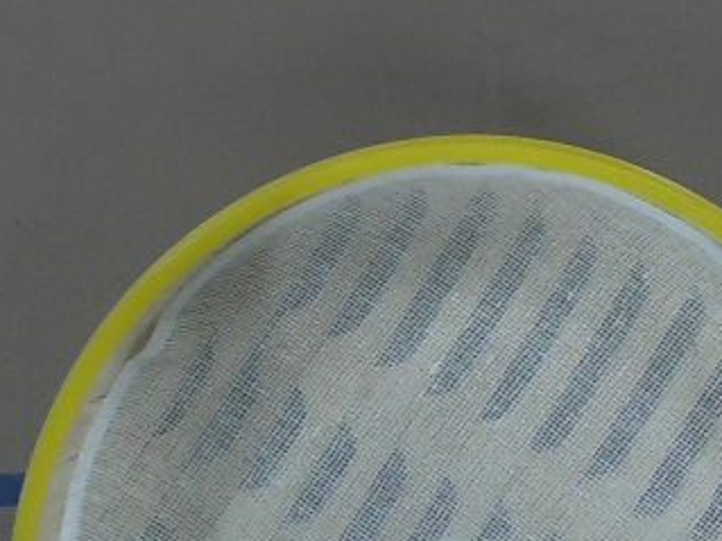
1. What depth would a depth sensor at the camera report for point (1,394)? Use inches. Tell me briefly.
The photo places point (1,394) at a depth of 13.0 in.
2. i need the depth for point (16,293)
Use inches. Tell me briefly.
From the lens, point (16,293) is about 13.0 in away.
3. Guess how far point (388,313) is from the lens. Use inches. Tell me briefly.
The range from the camera to point (388,313) is 11.4 in.
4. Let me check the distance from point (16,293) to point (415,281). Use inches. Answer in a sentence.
The actual distance between point (16,293) and point (415,281) is close to 5.0 in.
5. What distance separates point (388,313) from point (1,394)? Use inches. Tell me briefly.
As the crow flies, point (388,313) to point (1,394) is 5.0 in.
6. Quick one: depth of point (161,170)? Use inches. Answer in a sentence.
In this image, the depth of point (161,170) is roughly 12.7 in.
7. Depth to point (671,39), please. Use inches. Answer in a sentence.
From where the picture was taken, point (671,39) is about 11.9 in away.
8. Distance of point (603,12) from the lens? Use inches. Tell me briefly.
The z-distance from the camera to point (603,12) is 12.0 in.
